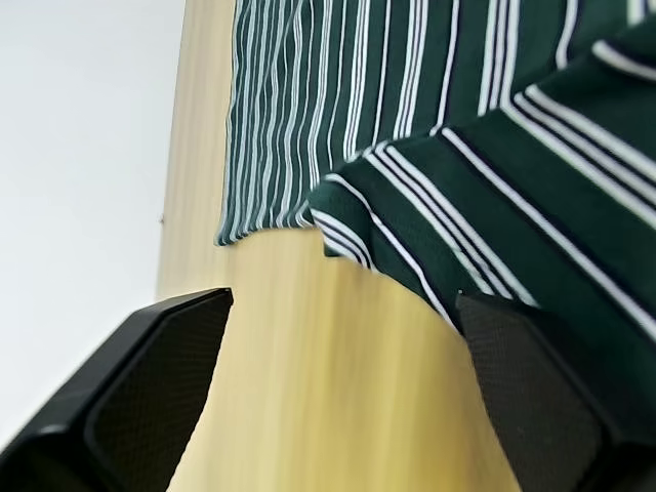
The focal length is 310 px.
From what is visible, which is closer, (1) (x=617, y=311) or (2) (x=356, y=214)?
(1) (x=617, y=311)

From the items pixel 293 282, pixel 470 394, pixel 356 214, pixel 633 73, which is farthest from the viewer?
pixel 293 282

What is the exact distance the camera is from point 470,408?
0.10 m

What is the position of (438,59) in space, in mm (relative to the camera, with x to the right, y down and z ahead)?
(41, -81, 122)

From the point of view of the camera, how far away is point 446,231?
0.11 metres

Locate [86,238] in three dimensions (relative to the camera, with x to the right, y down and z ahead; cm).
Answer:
(-48.4, -5.5, 60.9)

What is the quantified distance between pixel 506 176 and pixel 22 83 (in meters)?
0.79

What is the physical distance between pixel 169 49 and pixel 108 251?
44.2 cm

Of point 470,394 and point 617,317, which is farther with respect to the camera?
point 470,394

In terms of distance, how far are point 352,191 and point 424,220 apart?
45 mm

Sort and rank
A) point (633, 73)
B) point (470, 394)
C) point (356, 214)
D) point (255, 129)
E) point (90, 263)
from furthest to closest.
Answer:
point (90, 263) → point (255, 129) → point (356, 214) → point (470, 394) → point (633, 73)

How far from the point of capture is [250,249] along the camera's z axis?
261mm

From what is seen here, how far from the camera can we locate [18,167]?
1.770 ft

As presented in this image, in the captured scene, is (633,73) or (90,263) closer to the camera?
(633,73)

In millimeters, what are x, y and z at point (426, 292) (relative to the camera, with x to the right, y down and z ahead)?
(35, 10, 117)

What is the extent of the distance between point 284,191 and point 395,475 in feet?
0.57

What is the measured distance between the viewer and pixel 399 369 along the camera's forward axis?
124mm

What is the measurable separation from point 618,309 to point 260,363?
204 mm

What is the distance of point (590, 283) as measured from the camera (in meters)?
0.08

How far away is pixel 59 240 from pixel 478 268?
0.74 m

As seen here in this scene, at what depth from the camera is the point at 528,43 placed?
0.308 feet

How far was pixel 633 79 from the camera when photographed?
0.07 m

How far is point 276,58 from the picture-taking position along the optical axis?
0.25 metres
